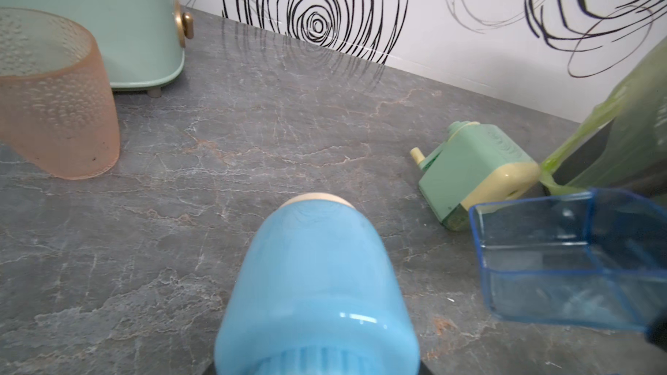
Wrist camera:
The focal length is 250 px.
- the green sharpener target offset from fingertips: 13.8 centimeters to the right, 2.8 centimeters up and 13.8 centimeters forward.
